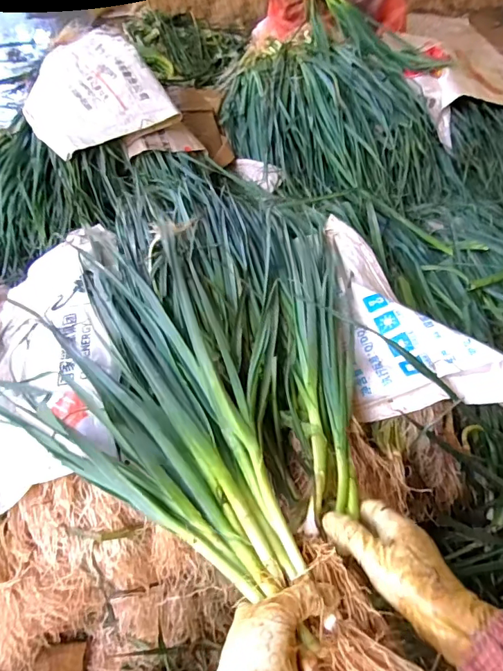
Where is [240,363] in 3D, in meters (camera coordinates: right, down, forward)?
(-0.015, 0.036, 0.583)

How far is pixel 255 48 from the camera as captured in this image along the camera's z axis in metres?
1.590

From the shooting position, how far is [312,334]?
604 millimetres

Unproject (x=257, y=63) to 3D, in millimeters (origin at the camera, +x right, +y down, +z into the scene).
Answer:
(19, -885, 1466)

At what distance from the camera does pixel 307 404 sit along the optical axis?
20.58 inches

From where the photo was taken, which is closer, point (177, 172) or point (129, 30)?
point (177, 172)

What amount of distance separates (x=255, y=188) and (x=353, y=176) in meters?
0.294

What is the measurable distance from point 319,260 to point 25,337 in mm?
483

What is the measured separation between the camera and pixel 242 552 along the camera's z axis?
38.4cm

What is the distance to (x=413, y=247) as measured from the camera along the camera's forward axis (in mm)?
991

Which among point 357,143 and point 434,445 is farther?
point 357,143

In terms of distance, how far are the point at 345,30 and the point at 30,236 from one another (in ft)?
4.163

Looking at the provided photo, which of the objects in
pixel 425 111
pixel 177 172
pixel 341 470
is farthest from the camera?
pixel 425 111

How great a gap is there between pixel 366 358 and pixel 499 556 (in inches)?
14.15

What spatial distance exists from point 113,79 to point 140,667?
1213 millimetres

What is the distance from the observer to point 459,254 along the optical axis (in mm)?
977

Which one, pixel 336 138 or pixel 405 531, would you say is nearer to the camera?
pixel 405 531

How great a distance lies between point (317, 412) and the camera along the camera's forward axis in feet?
1.682

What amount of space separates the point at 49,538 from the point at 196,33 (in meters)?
2.024

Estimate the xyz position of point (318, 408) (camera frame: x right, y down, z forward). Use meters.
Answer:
(0.078, 0.085, 0.525)

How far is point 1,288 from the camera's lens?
3.178 feet

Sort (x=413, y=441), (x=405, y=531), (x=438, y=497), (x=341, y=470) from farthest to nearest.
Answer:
(x=438, y=497)
(x=413, y=441)
(x=341, y=470)
(x=405, y=531)

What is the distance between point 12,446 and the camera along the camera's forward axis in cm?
59.8
